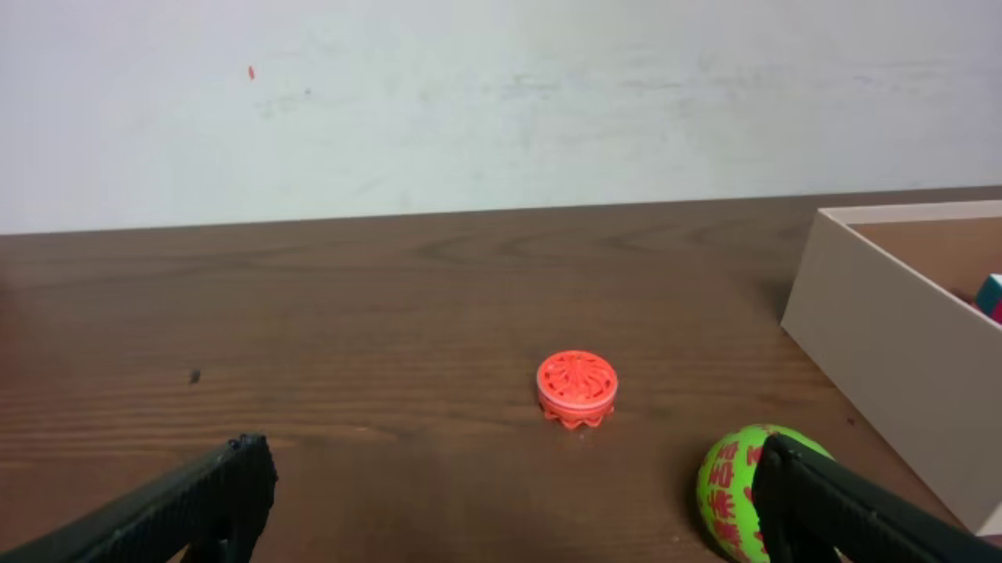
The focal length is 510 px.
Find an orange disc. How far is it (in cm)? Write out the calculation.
Location: (575, 376)
Edges: (539, 389), (616, 389)
Apparent size = 616 - 539 = 77 px
Actual size: about 4.9 cm
Depth = focal length * actual size / apparent size = 510 * 4.9 / 77 = 32.5 cm
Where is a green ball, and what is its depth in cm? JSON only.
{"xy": [728, 466], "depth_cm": 23.2}
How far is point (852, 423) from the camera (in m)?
0.32
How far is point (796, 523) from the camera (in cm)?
8.1
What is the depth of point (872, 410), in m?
0.31
